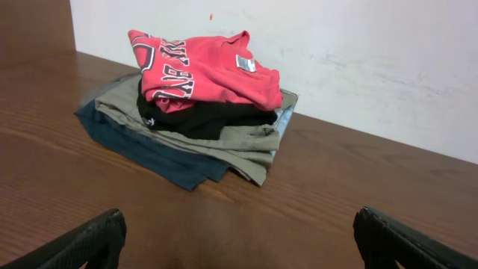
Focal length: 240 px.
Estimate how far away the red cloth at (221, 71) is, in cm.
37.7
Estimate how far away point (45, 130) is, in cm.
35.6
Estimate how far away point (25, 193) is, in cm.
26.5
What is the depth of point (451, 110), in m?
0.541
